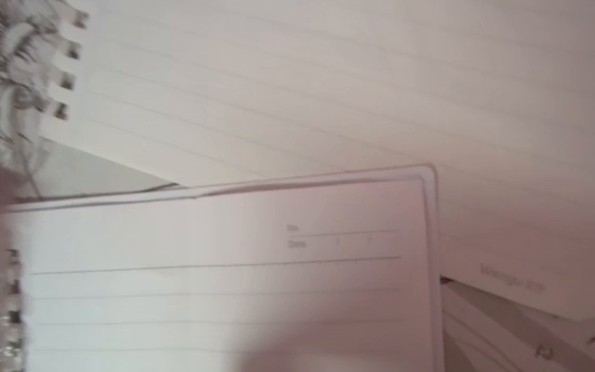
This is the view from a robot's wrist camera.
quick q: the surface at 144,156 under 20 centimetres from the cam?
Yep.
Quick one: depth of the surface at 505,310? No need to be exact.
~9 centimetres.
Depth to the surface at 510,59, please. No need to be exact.
~9 centimetres.
how much further back is the surface at 14,89 compared to the surface at 298,279
No need to be exact.
~4 centimetres.
Q: distance between the surface at 14,89 and the surface at 67,347? No need to be exact.
~9 centimetres.
How far into the scene is the surface at 67,347, counting from the camera? No need to be exact.
~13 centimetres.
Range to the surface at 125,327? No need to be exact.
~12 centimetres.
What distance separates the surface at 144,156 from the surface at 125,327? No need to be exact.
~5 centimetres.
